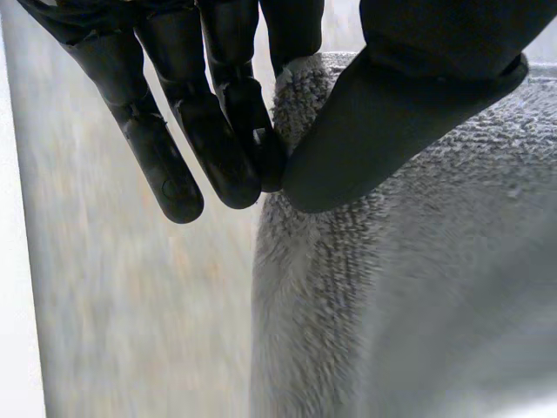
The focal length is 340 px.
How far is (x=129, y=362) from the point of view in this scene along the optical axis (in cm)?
61.3

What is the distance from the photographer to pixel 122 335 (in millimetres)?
621

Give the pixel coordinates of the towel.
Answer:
[417, 261]

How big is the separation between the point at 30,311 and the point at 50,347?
77 millimetres

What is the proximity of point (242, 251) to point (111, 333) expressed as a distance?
11.04 inches

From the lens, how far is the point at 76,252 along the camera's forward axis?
647 mm

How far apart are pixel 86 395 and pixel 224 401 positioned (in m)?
0.24

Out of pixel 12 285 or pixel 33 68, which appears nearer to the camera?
pixel 12 285

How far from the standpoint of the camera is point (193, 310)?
636mm

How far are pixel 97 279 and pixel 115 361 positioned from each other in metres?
0.15

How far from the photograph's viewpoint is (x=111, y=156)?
26.81 inches

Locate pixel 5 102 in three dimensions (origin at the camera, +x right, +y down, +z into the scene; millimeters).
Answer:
(-571, -229, 707)

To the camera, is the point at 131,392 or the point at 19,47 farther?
the point at 19,47

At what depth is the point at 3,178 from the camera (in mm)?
649

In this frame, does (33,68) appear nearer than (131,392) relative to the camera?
No

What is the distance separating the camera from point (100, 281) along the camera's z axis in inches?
25.27

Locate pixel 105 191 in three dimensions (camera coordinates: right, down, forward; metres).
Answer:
(-0.342, -0.041, 0.669)

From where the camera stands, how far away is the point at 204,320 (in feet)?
2.08
